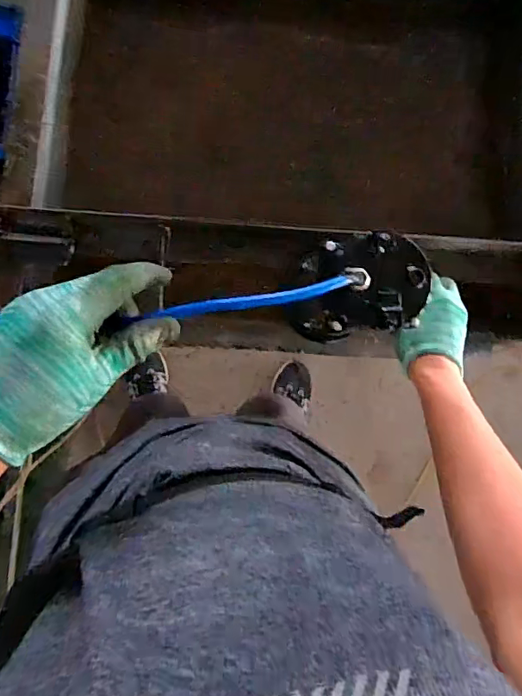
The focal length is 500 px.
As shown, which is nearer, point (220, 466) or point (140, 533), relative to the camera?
point (140, 533)

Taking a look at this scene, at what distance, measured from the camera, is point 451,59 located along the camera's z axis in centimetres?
71.1

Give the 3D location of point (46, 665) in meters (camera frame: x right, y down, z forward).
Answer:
(-0.100, 0.144, 0.269)

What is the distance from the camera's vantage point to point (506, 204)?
720 millimetres

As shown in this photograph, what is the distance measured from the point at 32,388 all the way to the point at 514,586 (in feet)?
1.28

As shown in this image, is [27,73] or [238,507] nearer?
[238,507]

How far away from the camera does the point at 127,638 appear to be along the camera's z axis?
0.921ft

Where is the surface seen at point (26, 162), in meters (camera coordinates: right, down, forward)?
(-0.298, -0.242, 0.609)

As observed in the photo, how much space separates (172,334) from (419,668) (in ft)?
0.74

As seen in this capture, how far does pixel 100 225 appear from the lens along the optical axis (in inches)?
24.41

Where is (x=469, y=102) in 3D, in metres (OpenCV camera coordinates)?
(0.329, -0.390, 0.720)

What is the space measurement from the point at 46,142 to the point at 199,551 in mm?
551

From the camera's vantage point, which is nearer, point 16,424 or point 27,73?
point 16,424

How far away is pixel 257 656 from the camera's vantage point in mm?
273

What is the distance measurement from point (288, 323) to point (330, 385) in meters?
0.94

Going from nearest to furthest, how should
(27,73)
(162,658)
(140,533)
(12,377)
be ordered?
(162,658)
(12,377)
(140,533)
(27,73)

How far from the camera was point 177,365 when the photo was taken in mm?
1416

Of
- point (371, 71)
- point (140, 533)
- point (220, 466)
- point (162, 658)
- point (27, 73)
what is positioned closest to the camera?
point (162, 658)

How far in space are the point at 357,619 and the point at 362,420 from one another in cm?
125.8

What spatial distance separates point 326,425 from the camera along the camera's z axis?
5.025 feet

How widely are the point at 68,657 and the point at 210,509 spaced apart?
131 mm

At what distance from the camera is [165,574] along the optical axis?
330 mm

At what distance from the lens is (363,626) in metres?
0.28
